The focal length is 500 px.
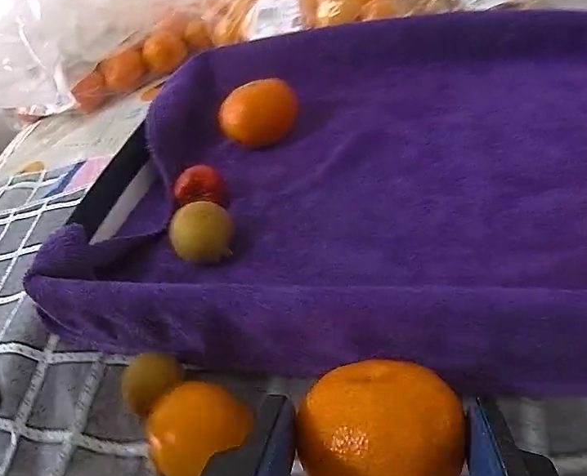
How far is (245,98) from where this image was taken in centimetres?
25.8

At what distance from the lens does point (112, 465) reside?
16.4cm

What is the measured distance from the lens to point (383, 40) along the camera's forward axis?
0.919 ft

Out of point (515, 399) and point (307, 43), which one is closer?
point (515, 399)

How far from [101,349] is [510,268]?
6.64 inches

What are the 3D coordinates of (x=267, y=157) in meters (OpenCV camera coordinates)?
(-0.014, -0.042, 0.262)

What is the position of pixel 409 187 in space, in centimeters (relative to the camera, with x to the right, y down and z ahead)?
(4.9, -2.2, 21.1)

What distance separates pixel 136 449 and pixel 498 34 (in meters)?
0.27

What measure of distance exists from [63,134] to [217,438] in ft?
1.21

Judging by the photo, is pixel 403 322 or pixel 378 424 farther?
pixel 403 322

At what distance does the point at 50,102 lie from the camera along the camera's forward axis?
1.341ft

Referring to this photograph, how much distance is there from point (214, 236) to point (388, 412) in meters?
0.12

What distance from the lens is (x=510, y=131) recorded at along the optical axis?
0.22 m

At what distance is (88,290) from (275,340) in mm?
80

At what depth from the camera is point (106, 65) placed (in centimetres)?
41.7

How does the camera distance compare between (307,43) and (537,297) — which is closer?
(537,297)

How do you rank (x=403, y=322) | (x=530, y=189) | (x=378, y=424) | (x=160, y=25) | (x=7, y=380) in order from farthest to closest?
(x=160, y=25), (x=7, y=380), (x=530, y=189), (x=403, y=322), (x=378, y=424)

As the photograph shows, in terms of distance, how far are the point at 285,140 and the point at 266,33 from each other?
0.15m

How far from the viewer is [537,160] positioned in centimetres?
19.8

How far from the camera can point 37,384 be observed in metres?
0.21

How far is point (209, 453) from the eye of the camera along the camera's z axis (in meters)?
0.14

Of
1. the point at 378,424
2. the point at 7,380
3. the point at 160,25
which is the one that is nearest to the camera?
the point at 378,424

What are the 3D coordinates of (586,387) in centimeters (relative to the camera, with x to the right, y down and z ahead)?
(8.4, 4.3, 12.3)
